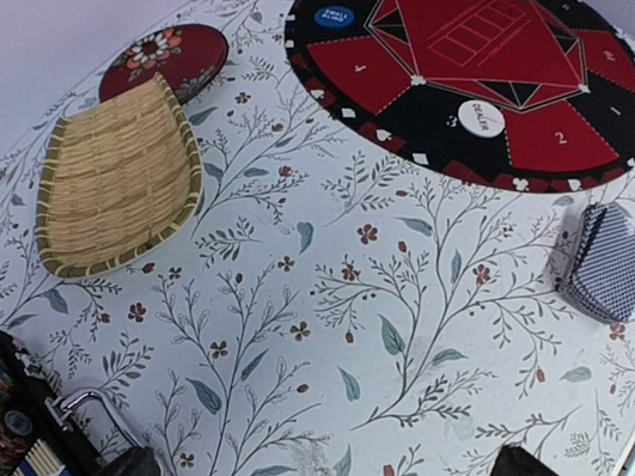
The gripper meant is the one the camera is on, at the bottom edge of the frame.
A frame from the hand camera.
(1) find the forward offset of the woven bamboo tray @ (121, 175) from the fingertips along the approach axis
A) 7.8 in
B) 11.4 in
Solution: B)
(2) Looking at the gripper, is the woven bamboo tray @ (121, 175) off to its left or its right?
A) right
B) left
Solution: B)
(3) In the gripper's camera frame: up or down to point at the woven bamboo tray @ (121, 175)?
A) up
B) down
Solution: A)
